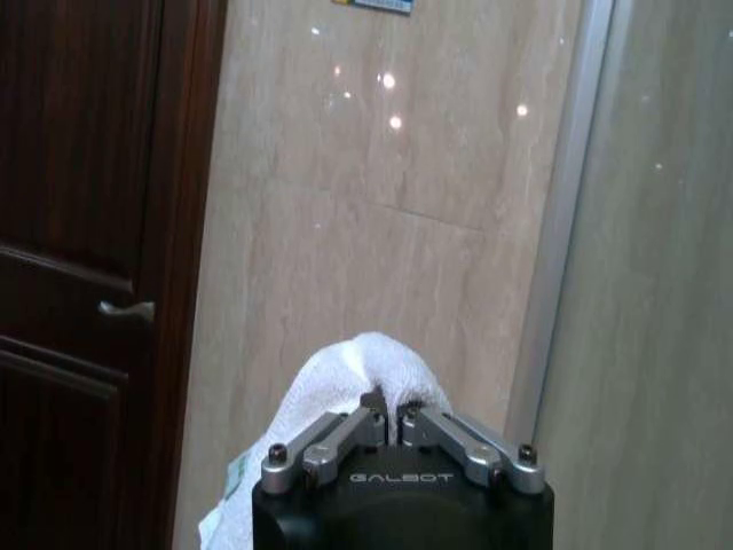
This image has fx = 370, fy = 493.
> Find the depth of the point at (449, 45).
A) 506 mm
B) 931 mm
A
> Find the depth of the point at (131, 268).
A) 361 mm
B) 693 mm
B
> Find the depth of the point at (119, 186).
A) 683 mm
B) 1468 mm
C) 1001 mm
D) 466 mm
A
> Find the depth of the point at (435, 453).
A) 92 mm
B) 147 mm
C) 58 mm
B
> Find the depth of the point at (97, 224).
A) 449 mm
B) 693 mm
B
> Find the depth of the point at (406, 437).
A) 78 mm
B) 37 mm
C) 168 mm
C
